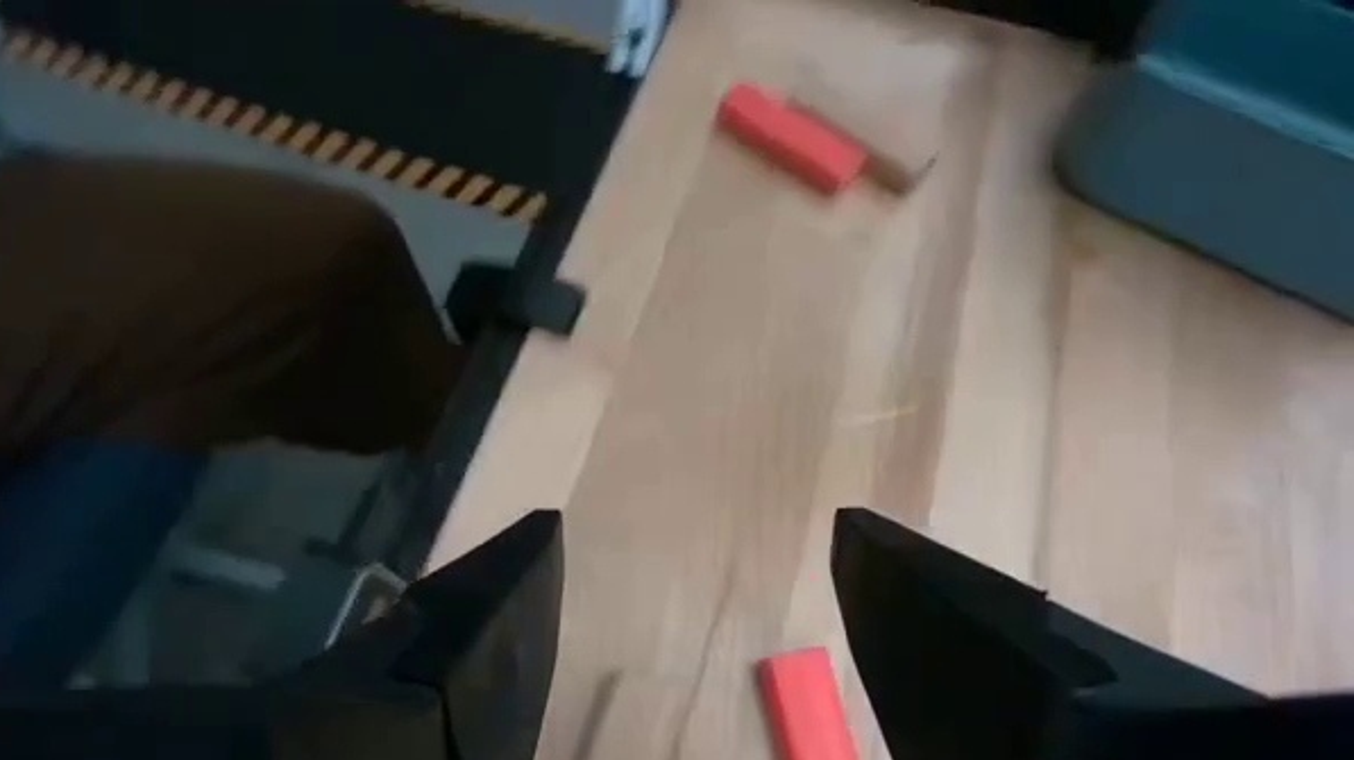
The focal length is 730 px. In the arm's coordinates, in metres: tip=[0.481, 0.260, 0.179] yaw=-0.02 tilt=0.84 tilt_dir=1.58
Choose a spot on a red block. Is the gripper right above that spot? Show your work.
Red block: at (813, 727)
Where the gripper would land: (677, 685)
Gap right in the image: about 0.045 m
Gap up in the image: about -0.015 m
Image right, in the arm's axes = (cos(yaw), sin(yaw)) = (cos(-0.02), sin(-0.02)) = (1.000, -0.020)
Image up, in the arm's axes = (-sin(yaw), cos(yaw)) = (0.020, 1.000)
Move = gap right * image right + gap up * image up = 0.045 * (1.000, -0.020) + (-0.015) * (0.020, 1.000) = (0.045, -0.016) m
Goal = tip + move = (0.481, 0.260) + (0.045, -0.016) = (0.526, 0.244) m
Length of the move = sqrt(0.045^2 + (-0.016)^2) = 0.048 m
Lined up (within 0.02 m)? 0.048 >= 0.02, so no
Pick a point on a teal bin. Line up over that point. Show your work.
Teal bin: at (1216, 114)
Where the gripper would land: (677, 685)
Gap right in the image: about 0.217 m
Gap up in the image: about 0.202 m
Image right, in the arm's axes = (cos(yaw), sin(yaw)) = (cos(-0.02), sin(-0.02)) = (1.000, -0.020)
Image up, in the arm's axes = (-sin(yaw), cos(yaw)) = (0.020, 1.000)
Move = gap right * image right + gap up * image up = 0.217 * (1.000, -0.020) + 0.202 * (0.020, 1.000) = (0.221, 0.198) m
Goal = tip + move = (0.481, 0.260) + (0.221, 0.198) = (0.702, 0.458) m
Length of the move = sqrt(0.221^2 + 0.198^2) = 0.297 m
Lined up before moving (within 0.02 m)? 0.297 >= 0.02, so no
